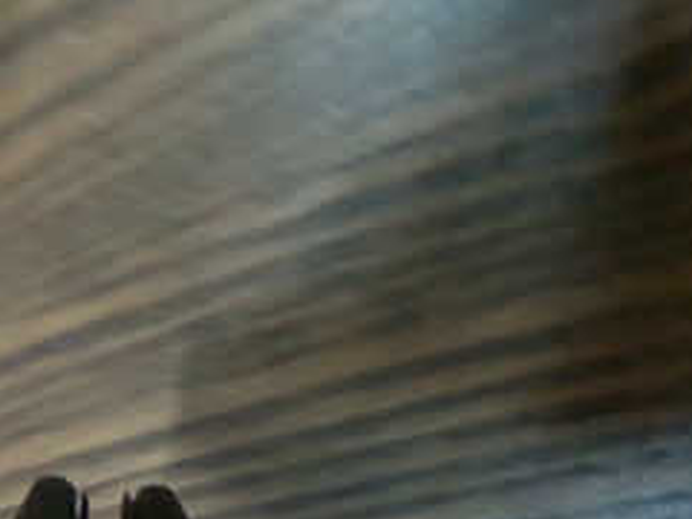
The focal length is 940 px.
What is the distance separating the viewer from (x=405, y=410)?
0.11 meters

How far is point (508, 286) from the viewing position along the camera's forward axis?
0.342ft

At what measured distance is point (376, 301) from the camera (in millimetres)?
109

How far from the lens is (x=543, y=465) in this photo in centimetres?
11.0

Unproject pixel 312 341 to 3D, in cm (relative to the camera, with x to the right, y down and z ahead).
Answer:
(-0.4, 1.0, 11.3)

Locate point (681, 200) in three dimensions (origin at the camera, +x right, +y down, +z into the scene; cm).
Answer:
(3.1, -0.6, 9.7)

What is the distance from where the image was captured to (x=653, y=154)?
0.317ft

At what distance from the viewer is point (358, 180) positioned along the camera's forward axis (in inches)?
4.13

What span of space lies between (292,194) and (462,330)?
23mm

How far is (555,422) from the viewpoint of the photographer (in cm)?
10.8

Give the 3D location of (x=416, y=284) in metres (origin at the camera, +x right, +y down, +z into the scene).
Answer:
(0.007, 0.003, 0.107)

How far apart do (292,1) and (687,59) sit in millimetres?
38

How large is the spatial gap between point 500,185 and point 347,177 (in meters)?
0.02

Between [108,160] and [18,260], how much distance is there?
0.02 meters

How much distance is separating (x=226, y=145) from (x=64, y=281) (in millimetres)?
31

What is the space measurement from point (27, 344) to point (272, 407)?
0.118 feet

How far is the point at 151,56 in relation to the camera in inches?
4.21

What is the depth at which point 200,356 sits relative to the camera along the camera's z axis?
11.8cm
